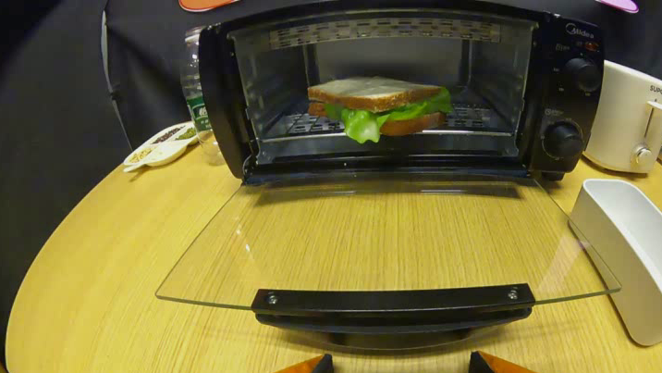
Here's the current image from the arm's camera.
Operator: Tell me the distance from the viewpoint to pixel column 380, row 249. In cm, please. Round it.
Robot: Approximately 20 centimetres.
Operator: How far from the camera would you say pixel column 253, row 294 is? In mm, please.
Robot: It's roughly 180 millimetres from the lens.
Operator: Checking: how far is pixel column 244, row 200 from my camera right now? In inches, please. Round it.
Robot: Approximately 11 inches.
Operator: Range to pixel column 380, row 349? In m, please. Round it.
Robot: 0.12 metres or so.
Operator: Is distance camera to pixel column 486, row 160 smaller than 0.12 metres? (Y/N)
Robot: N.
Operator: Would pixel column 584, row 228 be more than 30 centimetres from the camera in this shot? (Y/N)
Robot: N.
